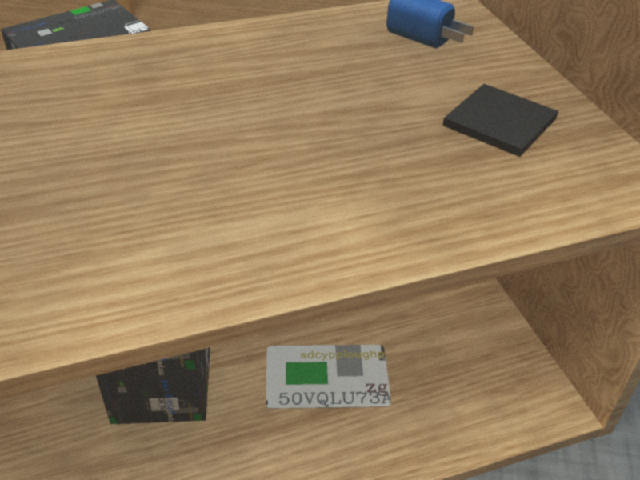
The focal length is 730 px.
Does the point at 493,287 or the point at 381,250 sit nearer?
the point at 381,250

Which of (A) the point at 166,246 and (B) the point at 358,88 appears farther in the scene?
(B) the point at 358,88

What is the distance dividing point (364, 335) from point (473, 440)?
0.111 metres

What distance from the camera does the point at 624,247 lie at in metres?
0.436

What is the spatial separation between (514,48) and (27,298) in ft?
1.117

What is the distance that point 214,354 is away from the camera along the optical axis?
1.749 ft

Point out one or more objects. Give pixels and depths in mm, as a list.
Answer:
- tile (501, 119): 411 mm
- card (326, 377): 520 mm
- charger (426, 22): 467 mm

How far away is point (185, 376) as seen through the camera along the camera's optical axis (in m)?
0.457

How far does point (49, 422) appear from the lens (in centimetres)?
48.8

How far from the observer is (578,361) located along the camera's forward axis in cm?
50.8

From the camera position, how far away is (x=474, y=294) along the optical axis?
22.97 inches

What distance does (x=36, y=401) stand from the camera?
1.641ft

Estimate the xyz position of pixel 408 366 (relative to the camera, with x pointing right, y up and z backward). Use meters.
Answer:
(0.064, -0.091, -0.530)

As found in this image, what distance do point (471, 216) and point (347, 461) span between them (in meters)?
0.200

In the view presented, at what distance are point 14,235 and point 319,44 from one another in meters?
0.236

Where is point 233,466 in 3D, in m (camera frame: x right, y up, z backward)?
(-0.055, -0.144, -0.467)

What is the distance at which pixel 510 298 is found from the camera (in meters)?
0.580

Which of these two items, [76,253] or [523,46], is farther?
[523,46]
